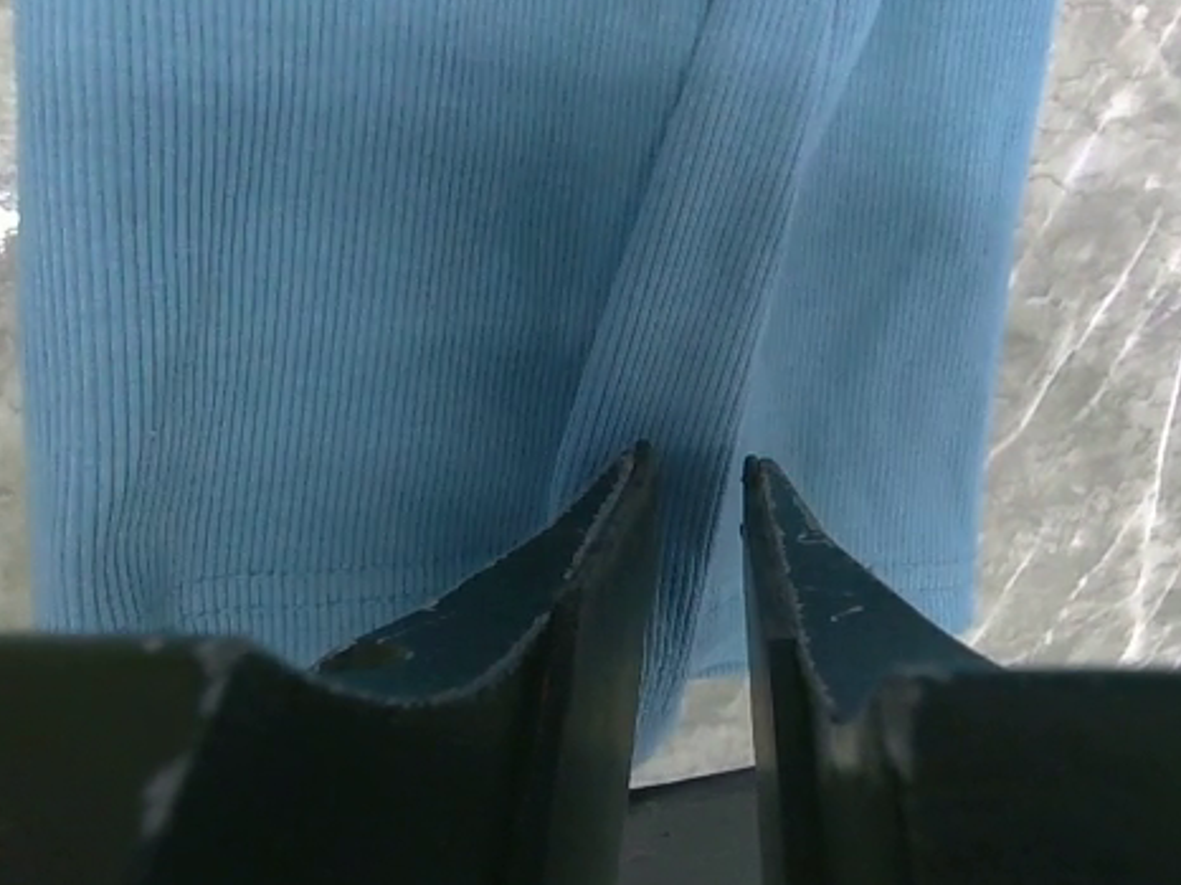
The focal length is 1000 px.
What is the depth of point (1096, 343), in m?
0.228
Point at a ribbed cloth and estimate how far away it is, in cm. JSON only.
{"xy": [513, 110], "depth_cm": 14.7}
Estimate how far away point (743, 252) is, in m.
0.160
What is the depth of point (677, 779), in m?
0.214
